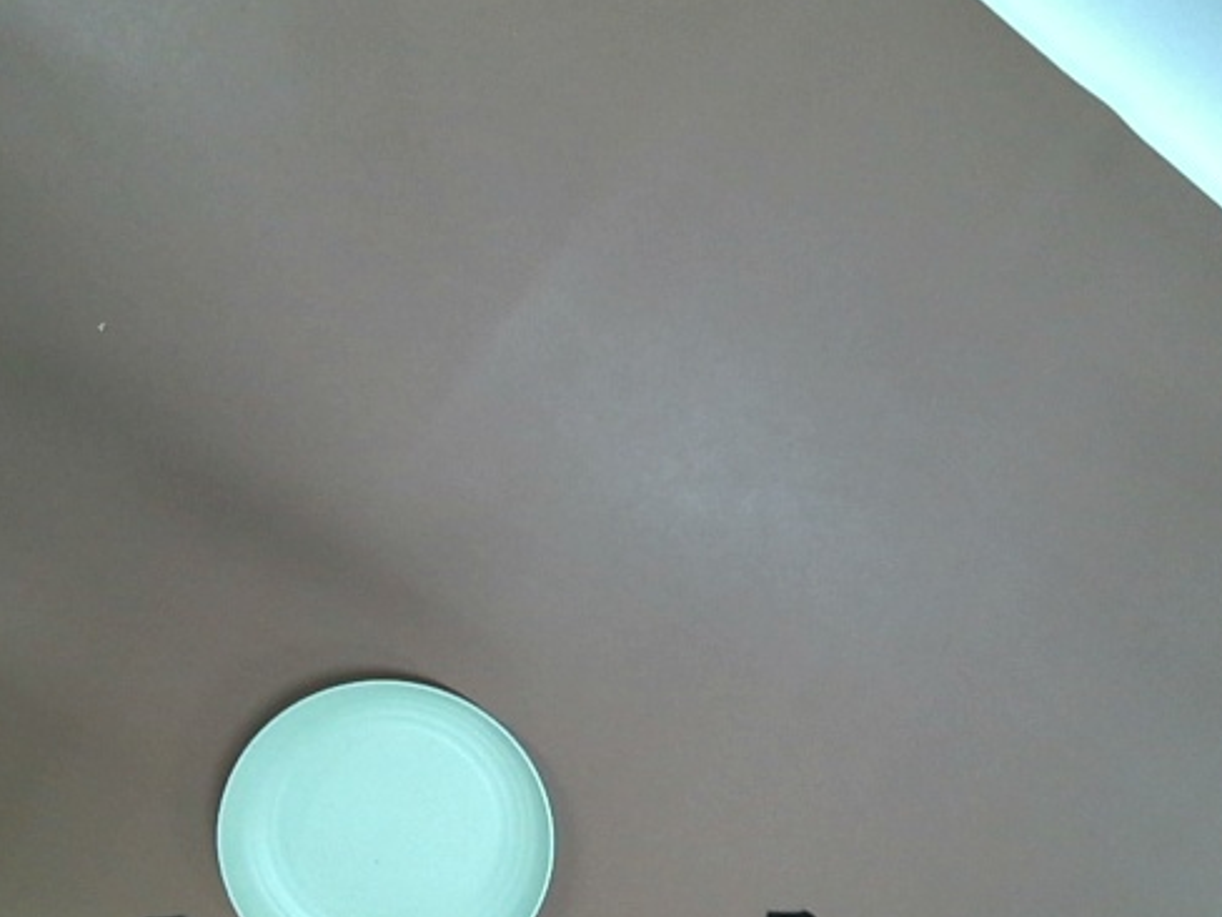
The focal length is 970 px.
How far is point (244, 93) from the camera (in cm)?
59.9
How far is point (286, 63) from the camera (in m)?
0.597
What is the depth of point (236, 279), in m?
0.615
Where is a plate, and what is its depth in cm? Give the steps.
Location: (384, 828)
Edges: (219, 839), (552, 839)
Size in pixels = 552 - 219 = 333 px
True size: about 22.2 cm
Depth = focal length * true size / size in pixels = 970 * 22.2 / 333 = 64.7 cm
